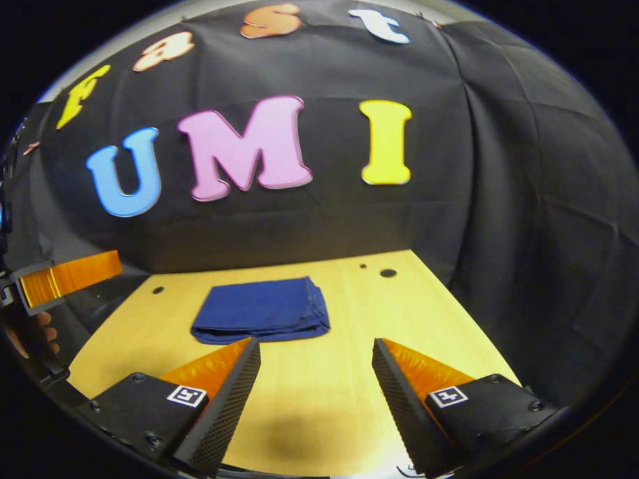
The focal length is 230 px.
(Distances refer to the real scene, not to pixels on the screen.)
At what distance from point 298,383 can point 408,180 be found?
70.7cm

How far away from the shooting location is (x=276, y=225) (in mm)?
715

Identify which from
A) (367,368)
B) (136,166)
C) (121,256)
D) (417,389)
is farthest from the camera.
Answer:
(121,256)

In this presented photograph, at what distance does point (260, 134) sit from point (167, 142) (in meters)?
0.304

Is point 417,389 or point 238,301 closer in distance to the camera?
point 417,389

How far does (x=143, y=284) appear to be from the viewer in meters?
0.757

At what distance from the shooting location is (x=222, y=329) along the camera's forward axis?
1.555ft

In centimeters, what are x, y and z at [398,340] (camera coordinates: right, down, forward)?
(17.7, 24.9, 42.6)

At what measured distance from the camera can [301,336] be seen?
465 mm

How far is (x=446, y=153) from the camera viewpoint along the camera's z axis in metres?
0.629

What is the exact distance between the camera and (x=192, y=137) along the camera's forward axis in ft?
1.718

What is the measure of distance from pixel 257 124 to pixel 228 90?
0.576 ft

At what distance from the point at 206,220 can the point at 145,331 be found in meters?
0.466

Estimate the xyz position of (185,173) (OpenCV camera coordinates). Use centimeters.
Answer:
(-40.9, -23.8, 57.4)

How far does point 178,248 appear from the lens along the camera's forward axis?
2.353 feet

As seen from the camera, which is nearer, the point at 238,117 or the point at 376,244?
the point at 238,117

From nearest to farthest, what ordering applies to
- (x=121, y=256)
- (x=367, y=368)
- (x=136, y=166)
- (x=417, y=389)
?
(x=417, y=389)
(x=367, y=368)
(x=136, y=166)
(x=121, y=256)

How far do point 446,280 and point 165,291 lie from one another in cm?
117.7

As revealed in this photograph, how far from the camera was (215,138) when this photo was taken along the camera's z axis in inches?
21.27

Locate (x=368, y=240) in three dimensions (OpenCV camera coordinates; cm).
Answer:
(17.4, 0.2, 78.1)

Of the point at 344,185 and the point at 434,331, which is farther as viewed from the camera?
the point at 344,185

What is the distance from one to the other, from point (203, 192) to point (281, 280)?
399 mm

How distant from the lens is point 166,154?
0.531 m
